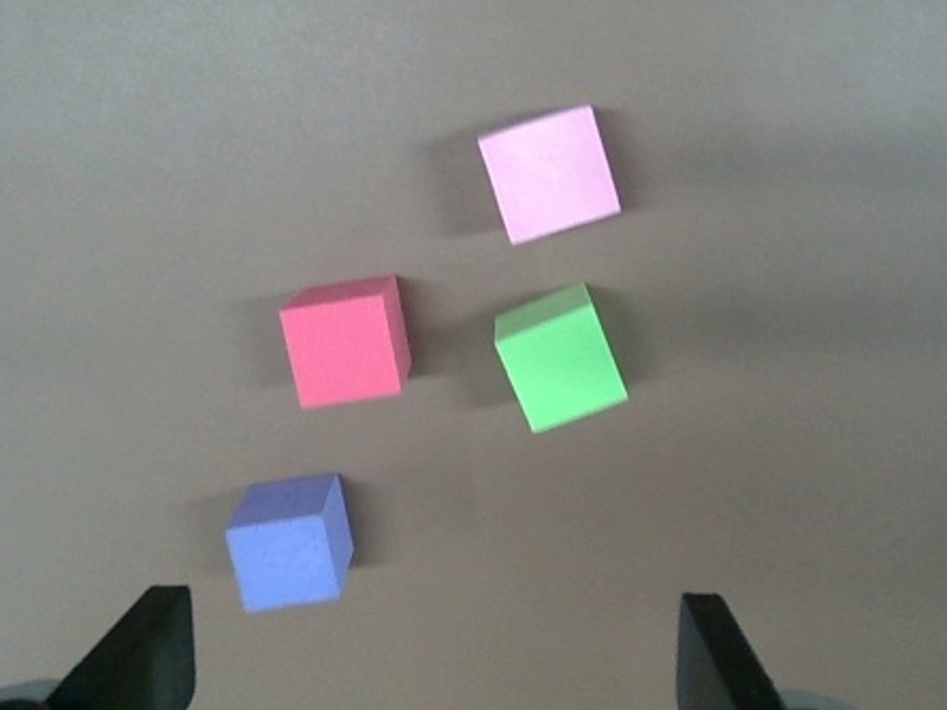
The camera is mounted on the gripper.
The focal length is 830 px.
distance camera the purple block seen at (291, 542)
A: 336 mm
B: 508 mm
B
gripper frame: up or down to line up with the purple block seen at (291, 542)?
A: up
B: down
B
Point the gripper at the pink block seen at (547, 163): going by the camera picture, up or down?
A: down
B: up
B
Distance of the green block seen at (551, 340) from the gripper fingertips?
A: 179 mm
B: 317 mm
B
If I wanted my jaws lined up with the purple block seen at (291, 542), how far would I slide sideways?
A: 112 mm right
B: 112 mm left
B
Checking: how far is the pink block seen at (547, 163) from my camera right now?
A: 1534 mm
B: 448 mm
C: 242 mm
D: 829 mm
B
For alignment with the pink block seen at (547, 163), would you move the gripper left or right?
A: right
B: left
A
